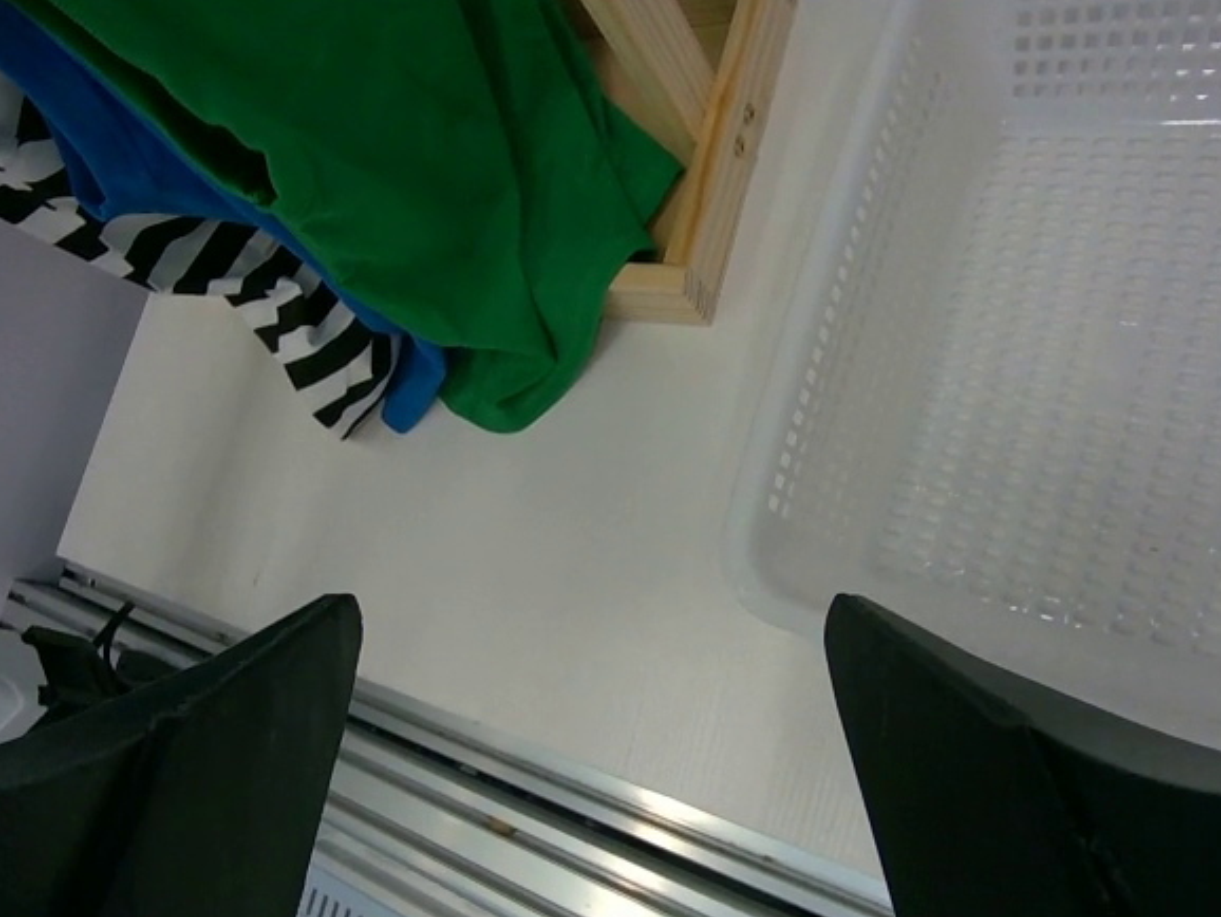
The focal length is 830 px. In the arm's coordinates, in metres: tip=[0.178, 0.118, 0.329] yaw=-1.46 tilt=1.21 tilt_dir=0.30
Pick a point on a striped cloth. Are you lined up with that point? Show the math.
Striped cloth: at (7, 170)
Where the gripper would land if lowered straight down: (887, 700)
Error right in the picture ≈ -0.341 m
Error up in the picture ≈ 0.251 m
Picture right, in the arm's axes = (cos(yaw), sin(yaw)) = (cos(-1.46), sin(-1.46)) = (0.111, -0.994)
Picture up, in the arm's axes = (-sin(yaw), cos(yaw)) = (0.994, 0.111)
Move = error right × picture right + error up × picture up = -0.341 × (0.111, -0.994) + 0.251 × (0.994, 0.111) = (0.212, 0.367) m
New position = tip + move = (0.178, 0.118) + (0.212, 0.367) = (0.390, 0.485) m
Distance to move = √(0.212² + 0.367²) = 0.424 m
Lined up (within 0.02 m)? 0.424 ≥ 0.02, so no
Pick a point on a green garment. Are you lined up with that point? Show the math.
Green garment: at (429, 132)
Where the gripper would land if lowered straight down: (887, 700)
Error right in the picture ≈ -0.181 m
Error up in the picture ≈ 0.301 m
Picture right, in the arm's axes = (cos(yaw), sin(yaw)) = (cos(-1.46), sin(-1.46)) = (0.111, -0.994)
Picture up, in the arm's axes = (-sin(yaw), cos(yaw)) = (0.994, 0.111)
Move = error right × picture right + error up × picture up = -0.181 × (0.111, -0.994) + 0.301 × (0.994, 0.111) = (0.279, 0.213) m
New position = tip + move = (0.178, 0.118) + (0.279, 0.213) = (0.457, 0.331) m
Distance to move = √(0.279² + 0.213²) = 0.351 m
Lined up (within 0.02 m)? 0.351 ≥ 0.02, so no
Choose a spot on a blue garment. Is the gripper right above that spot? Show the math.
Blue garment: at (123, 170)
Where the gripper would land if lowered straight down: (887, 700)
Error right in the picture ≈ -0.292 m
Error up in the picture ≈ 0.252 m
Picture right, in the arm's axes = (cos(yaw), sin(yaw)) = (cos(-1.46), sin(-1.46)) = (0.111, -0.994)
Picture up, in the arm's axes = (-sin(yaw), cos(yaw)) = (0.994, 0.111)
Move = error right × picture right + error up × picture up = -0.292 × (0.111, -0.994) + 0.252 × (0.994, 0.111) = (0.218, 0.318) m
New position = tip + move = (0.178, 0.118) + (0.218, 0.318) = (0.396, 0.436) m
Distance to move = √(0.218² + 0.318²) = 0.386 m
Lined up (within 0.02 m)? 0.386 ≥ 0.02, so no
